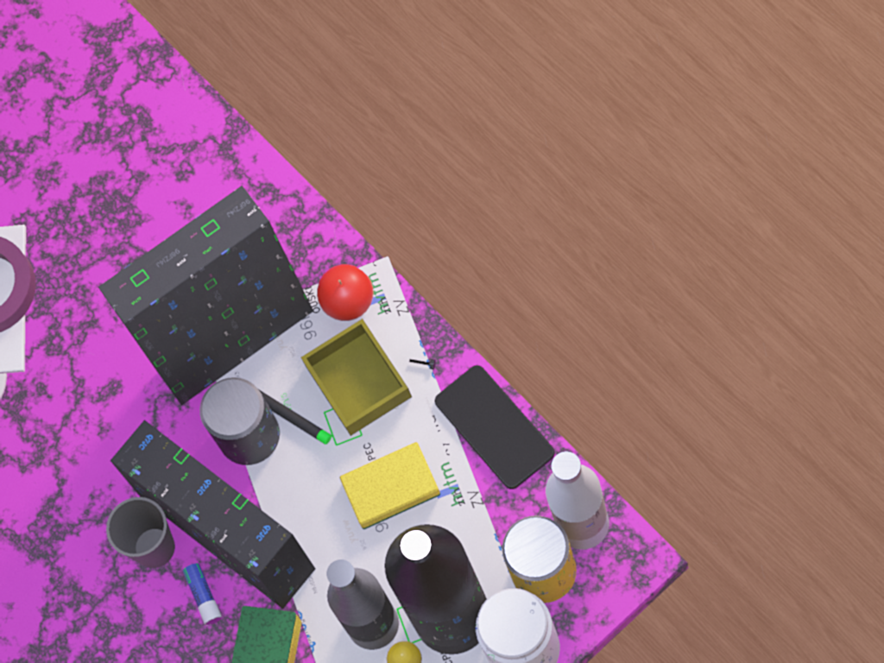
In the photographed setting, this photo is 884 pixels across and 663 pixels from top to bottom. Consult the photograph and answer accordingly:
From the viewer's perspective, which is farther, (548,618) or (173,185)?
(173,185)

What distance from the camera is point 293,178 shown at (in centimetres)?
325.3

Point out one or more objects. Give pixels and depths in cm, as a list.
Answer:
- bottle (361,605): 289.6 cm
- battery (202,594): 307.0 cm

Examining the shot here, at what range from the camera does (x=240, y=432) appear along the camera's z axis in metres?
3.03

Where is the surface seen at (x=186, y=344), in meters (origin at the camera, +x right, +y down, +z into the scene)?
(-0.288, 0.014, 3.042)

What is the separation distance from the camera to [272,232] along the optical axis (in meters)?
2.95

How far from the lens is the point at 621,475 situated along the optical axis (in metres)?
4.00

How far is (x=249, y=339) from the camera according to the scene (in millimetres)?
3140

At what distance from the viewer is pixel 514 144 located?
419.8 centimetres

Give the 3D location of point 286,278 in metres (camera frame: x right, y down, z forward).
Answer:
(-0.177, -0.060, 3.067)

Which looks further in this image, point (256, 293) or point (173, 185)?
point (173, 185)

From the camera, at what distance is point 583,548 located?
10.007 feet

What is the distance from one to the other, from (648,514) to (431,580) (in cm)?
122.5

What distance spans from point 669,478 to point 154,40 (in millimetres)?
1110

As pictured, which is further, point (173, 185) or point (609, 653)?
point (609, 653)

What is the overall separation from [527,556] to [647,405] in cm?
111.4

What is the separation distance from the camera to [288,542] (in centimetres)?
294.8

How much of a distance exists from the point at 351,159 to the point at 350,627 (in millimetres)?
1411
